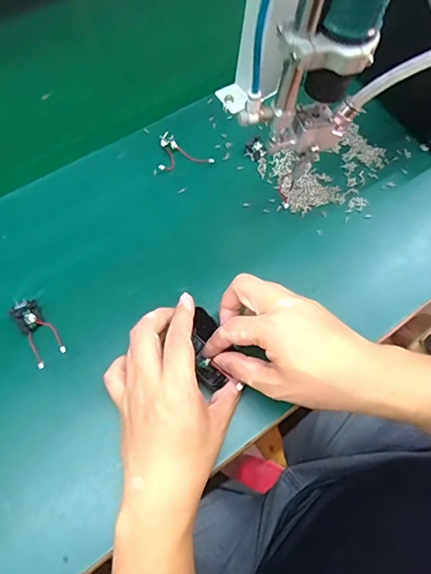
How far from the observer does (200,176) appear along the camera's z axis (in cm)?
50.0

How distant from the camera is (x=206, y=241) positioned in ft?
1.612

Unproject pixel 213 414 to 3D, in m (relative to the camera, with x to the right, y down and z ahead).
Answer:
(-0.002, 0.107, 0.376)

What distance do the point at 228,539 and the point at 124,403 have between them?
241 mm

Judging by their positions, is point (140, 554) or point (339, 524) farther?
point (339, 524)

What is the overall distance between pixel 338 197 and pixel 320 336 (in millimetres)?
215

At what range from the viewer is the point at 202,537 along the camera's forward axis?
507 millimetres

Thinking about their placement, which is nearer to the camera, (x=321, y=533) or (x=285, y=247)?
(x=321, y=533)

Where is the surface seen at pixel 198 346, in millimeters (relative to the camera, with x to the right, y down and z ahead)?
(-16, 56, 422)

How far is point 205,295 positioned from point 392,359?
0.207 meters

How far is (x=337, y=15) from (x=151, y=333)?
256 millimetres

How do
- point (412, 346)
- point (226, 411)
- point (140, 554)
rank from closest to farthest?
point (140, 554), point (226, 411), point (412, 346)

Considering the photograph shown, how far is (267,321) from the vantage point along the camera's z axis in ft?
1.154

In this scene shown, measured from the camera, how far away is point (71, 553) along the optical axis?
363 millimetres

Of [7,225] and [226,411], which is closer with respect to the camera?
[226,411]

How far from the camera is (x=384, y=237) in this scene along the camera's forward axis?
492mm

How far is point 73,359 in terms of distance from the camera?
427mm

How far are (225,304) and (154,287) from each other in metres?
0.106

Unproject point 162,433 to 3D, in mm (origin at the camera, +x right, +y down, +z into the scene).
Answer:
(-40, 111, 341)

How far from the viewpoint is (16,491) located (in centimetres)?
38.0

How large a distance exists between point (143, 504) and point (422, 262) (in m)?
0.366

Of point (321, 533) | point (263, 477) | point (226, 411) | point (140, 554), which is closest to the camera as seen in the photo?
point (140, 554)

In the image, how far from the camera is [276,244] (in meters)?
0.493
